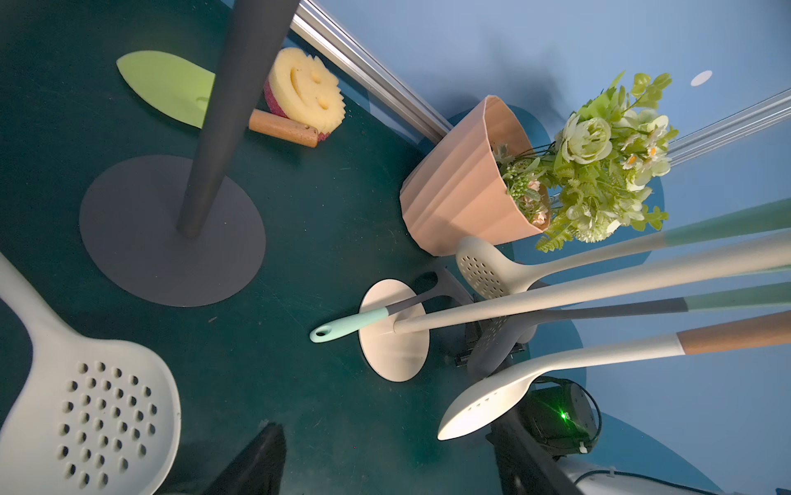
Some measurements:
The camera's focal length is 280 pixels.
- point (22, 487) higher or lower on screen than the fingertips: lower
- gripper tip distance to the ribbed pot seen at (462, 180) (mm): 328
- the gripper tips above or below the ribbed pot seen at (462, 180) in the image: below
